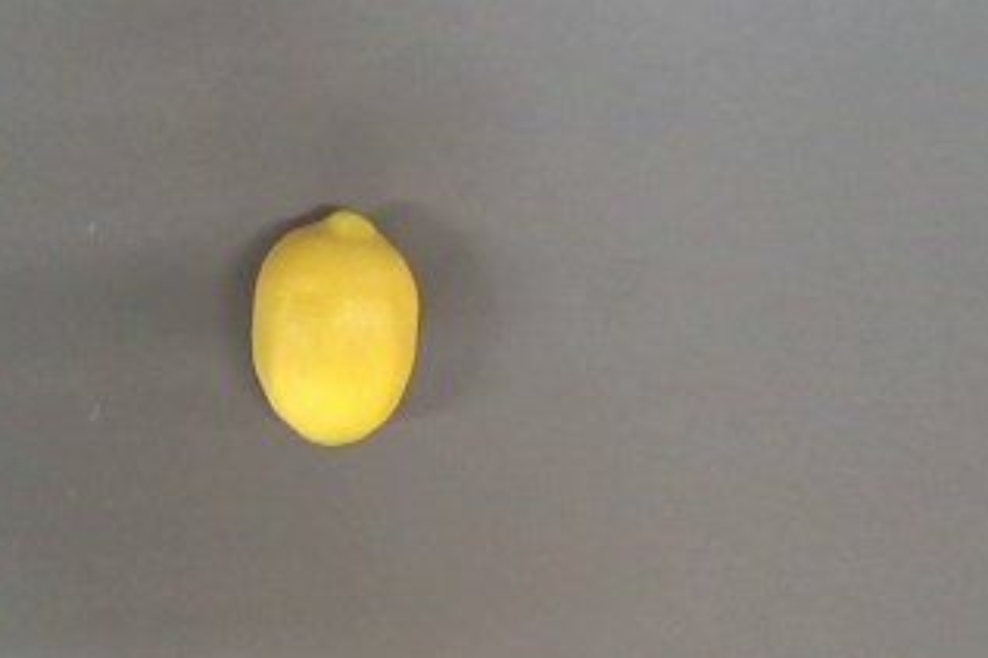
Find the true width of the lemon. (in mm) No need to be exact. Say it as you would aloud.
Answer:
Sixty-one millimetres
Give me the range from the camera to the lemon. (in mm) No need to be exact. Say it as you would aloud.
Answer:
Four hundred forty-five millimetres
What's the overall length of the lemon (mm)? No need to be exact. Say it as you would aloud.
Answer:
Ninety millimetres
